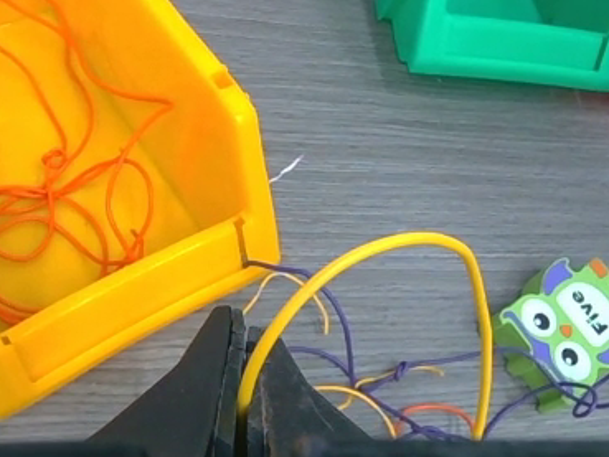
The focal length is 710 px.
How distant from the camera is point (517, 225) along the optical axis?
364 mm

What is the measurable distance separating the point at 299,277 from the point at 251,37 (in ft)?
0.44

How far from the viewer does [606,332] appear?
327 mm

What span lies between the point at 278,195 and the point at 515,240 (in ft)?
0.40

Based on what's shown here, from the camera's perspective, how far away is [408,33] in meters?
0.36

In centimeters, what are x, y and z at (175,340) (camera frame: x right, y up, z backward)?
(-5.2, -4.5, -28.3)

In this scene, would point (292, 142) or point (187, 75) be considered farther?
point (292, 142)

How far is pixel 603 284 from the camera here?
13.34 inches

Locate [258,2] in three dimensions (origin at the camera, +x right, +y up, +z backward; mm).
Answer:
(-25, 120, -381)

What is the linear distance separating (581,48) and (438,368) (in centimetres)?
18.6

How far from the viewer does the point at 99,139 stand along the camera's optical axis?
30.9cm

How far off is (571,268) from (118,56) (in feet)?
0.78

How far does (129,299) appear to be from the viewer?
0.24m

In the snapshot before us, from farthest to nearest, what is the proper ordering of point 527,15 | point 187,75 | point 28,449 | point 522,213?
1. point 527,15
2. point 522,213
3. point 187,75
4. point 28,449

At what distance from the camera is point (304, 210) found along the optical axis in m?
0.33

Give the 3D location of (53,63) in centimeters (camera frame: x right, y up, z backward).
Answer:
(-11.4, 7.5, -31.9)

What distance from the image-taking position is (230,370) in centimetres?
10.9

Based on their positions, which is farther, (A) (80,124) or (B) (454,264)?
(B) (454,264)

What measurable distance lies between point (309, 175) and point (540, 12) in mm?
198

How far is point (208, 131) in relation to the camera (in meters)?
0.26

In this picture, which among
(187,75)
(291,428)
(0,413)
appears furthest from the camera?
(187,75)

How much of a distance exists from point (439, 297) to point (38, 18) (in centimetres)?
22.1

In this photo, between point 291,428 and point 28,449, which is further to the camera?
point 291,428
